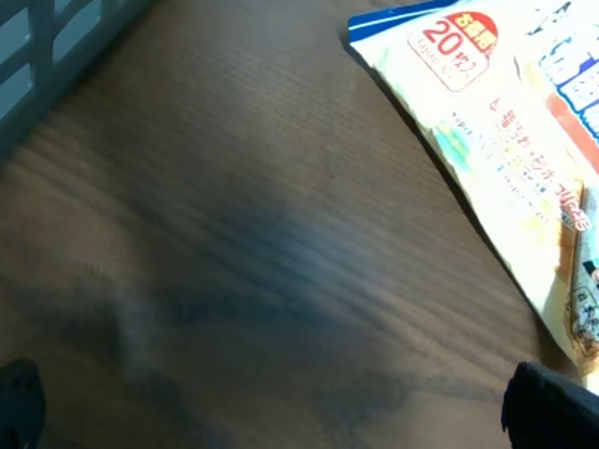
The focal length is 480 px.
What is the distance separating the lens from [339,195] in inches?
8.84

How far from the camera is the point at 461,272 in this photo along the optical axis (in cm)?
23.3

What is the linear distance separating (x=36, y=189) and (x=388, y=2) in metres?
0.226

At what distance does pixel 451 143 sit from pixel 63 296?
0.600 feet

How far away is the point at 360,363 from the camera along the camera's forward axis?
0.197m

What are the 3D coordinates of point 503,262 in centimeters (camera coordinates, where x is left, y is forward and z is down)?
(-10.0, 24.3, 1.9)

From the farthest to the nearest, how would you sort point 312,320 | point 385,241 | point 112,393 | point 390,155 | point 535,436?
point 390,155, point 385,241, point 312,320, point 112,393, point 535,436

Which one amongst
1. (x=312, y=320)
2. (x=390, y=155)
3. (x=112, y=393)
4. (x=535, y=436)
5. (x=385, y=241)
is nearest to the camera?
(x=535, y=436)

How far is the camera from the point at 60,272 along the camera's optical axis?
0.168m

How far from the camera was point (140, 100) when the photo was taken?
0.205 m

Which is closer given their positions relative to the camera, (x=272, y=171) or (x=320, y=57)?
(x=272, y=171)

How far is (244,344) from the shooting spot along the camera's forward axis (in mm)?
183

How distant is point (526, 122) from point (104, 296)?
19.8 cm

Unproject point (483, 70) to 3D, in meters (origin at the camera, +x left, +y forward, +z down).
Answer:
(-0.087, 0.233, -0.073)

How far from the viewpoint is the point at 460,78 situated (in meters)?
0.235

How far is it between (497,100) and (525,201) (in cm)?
4.9

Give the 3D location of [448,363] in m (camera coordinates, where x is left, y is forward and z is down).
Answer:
(-0.063, 0.212, 0.060)

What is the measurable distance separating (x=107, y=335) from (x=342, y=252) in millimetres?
102

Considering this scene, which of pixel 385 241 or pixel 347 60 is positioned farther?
pixel 347 60

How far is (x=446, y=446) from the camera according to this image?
19.7 cm

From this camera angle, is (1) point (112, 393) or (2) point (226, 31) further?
(2) point (226, 31)

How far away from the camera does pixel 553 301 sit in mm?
227

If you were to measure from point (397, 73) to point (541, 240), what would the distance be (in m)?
0.104
